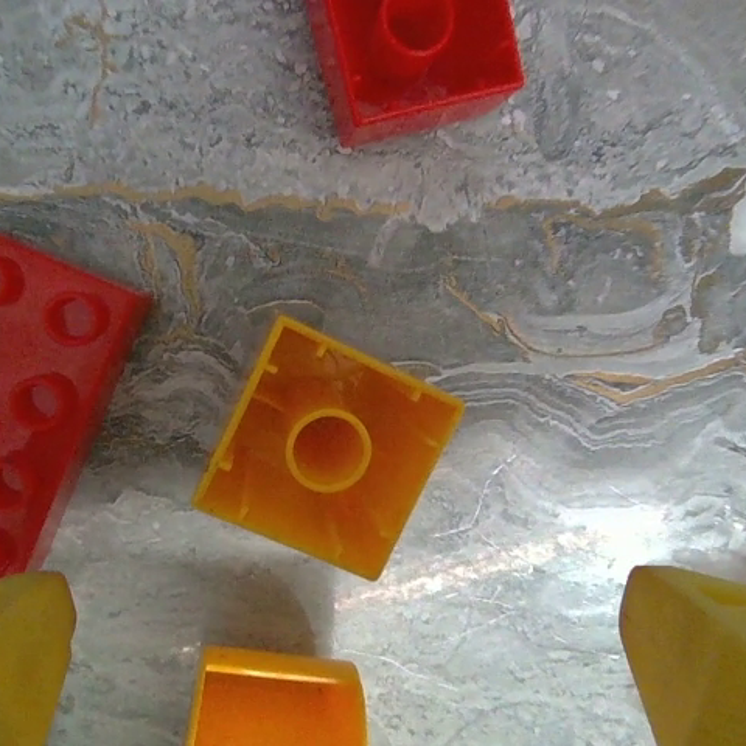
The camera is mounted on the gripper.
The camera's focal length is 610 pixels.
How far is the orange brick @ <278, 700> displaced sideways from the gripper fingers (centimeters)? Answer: Left: 1.2 cm
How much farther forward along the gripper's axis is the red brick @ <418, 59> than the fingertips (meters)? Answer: 0.049 m
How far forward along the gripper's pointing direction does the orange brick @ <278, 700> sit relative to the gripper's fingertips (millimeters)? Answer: 8 mm
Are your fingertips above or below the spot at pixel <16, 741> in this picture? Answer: Above
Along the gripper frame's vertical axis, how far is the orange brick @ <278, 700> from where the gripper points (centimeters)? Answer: Down: 3.4 cm
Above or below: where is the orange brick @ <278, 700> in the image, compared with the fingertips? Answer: Below
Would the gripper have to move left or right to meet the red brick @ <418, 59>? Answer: Right
